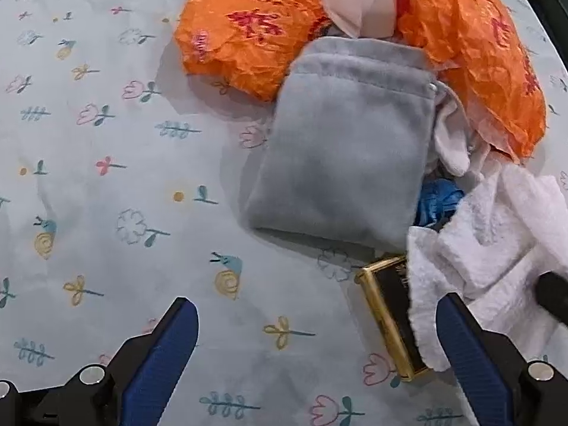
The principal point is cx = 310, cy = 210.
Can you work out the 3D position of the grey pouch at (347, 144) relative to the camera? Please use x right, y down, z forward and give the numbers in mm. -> [14, -23, 150]
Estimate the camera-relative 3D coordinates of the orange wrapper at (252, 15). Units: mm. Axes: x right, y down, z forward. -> [-35, -104, 187]
